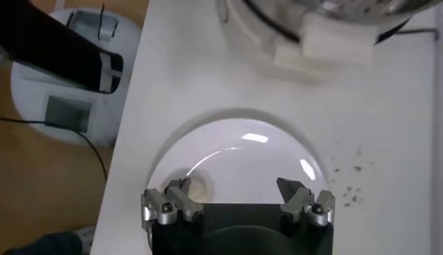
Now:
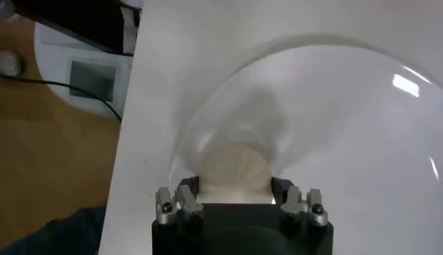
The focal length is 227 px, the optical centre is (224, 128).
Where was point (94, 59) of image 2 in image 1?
[72, 94]
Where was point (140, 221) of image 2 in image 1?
[122, 230]
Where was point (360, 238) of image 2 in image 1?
hidden
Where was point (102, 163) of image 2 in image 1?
[71, 189]
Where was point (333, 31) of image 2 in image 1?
[248, 106]
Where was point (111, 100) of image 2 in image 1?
[85, 131]
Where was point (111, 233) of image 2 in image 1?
[101, 240]
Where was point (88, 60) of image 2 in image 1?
[66, 95]
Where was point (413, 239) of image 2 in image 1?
hidden
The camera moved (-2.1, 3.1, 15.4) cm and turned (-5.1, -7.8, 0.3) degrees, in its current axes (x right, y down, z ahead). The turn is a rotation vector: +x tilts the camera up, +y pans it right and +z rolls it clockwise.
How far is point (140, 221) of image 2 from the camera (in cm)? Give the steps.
In image 1: (122, 230)
Lens distortion: small
With the camera's turn undone = (122, 230) rotated by (5.1, 7.8, -0.3) degrees = (160, 203)
Disparity in x = 160 - 140 = 20 px
Pixels from centre = 160 - 224 = -64 px
Depth = (focal length · move right - pixels from centre · move ahead) / disparity = (227 · (-2.1) - (-64) · 15.4) / 20 = (-476.7 - (-985.6)) / 20 = 508.9 / 20 = 25.4 cm
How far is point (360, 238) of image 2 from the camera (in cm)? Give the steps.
In image 1: hidden, so can't triangulate
Depth by eye ≈ 24.1 cm
